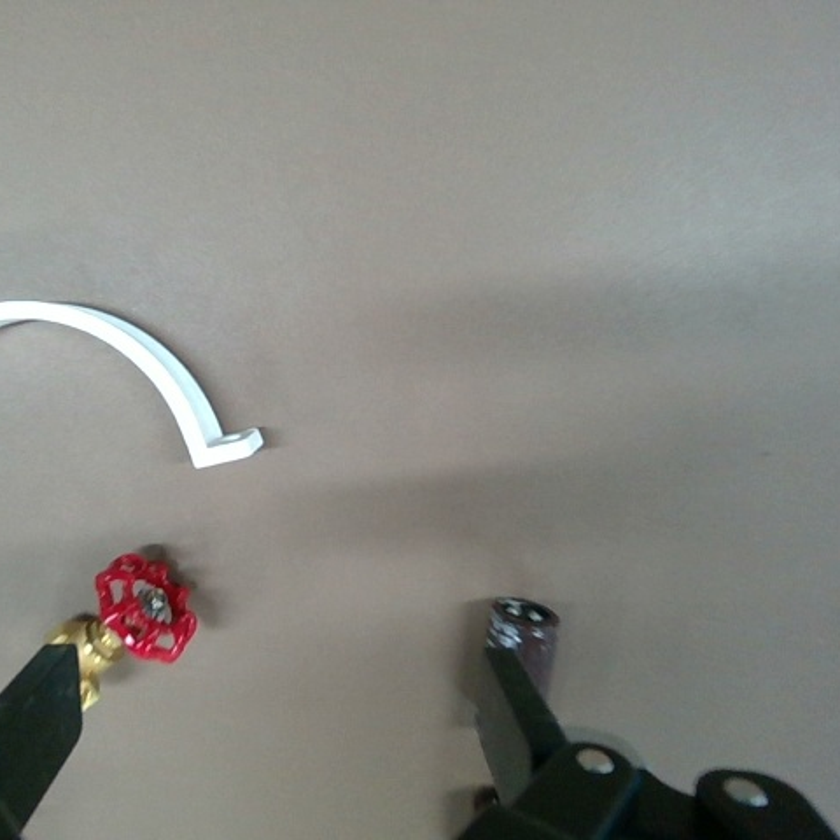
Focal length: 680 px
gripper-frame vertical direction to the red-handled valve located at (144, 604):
down
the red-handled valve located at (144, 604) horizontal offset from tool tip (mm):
66 to the left
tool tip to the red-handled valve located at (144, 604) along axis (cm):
12.4
